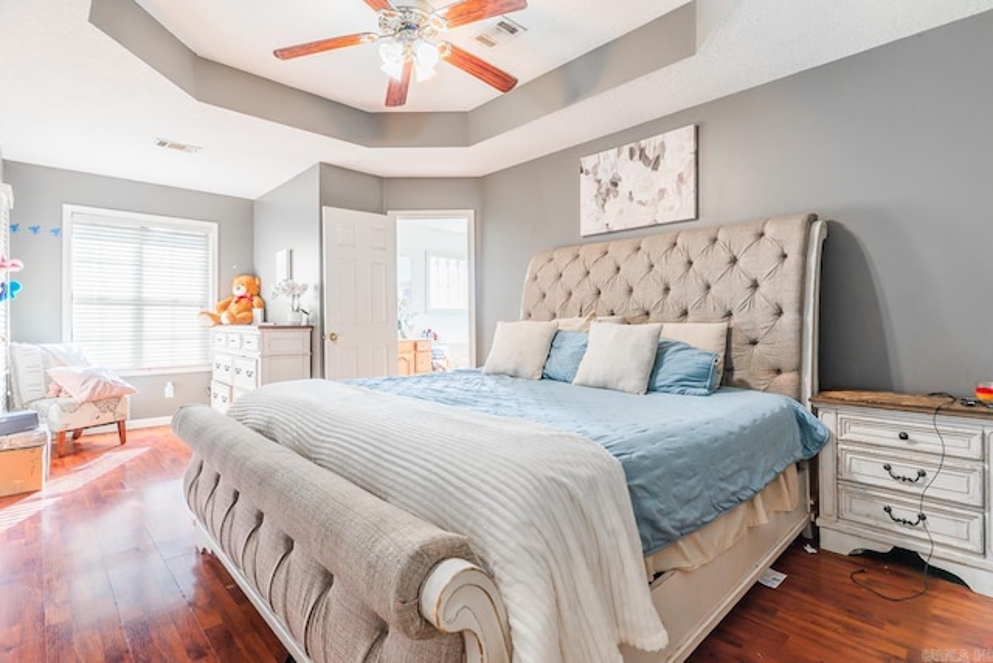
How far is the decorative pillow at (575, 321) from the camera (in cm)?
298.2
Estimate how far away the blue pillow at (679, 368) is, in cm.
229.1
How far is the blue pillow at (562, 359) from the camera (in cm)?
273.6
